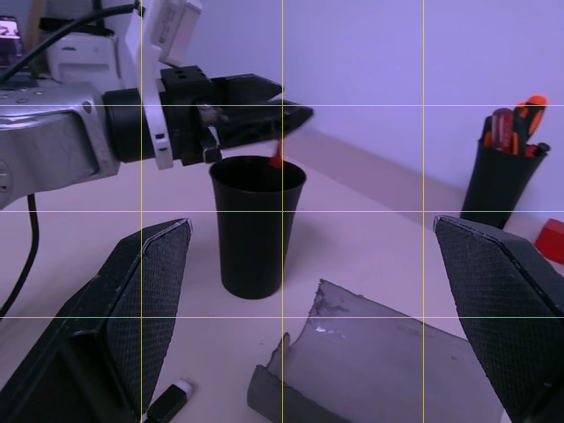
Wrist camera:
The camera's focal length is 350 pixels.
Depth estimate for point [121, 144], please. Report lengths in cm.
Approximately 22 cm.
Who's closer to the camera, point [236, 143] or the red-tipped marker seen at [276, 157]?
Point [236, 143].
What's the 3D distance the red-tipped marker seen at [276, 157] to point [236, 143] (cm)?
Approximately 7 cm.
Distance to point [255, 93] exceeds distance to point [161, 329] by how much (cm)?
Approximately 19 cm.
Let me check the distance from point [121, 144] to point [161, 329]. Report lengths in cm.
Approximately 17 cm.
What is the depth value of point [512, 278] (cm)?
Approximately 7 cm.
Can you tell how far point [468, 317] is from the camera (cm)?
Approximately 8 cm.
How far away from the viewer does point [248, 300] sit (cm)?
Approximately 32 cm.
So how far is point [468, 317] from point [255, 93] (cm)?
Approximately 23 cm.
